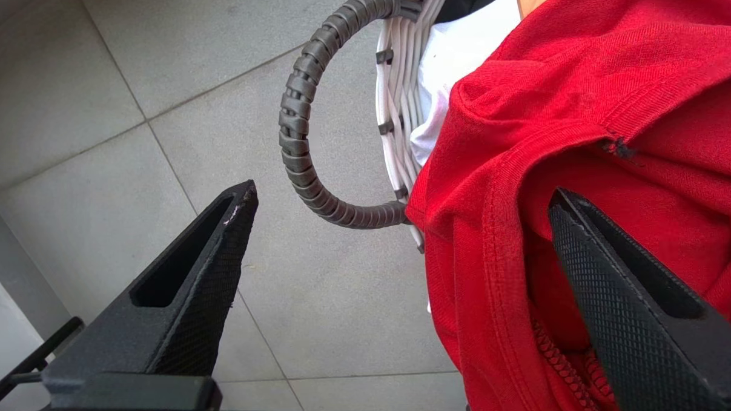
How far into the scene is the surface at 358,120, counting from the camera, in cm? 60
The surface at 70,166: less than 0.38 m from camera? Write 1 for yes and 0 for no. 0
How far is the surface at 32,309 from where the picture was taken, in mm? 1023
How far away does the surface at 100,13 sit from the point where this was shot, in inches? 25
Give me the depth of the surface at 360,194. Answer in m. 0.66
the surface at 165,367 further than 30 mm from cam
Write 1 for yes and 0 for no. 1
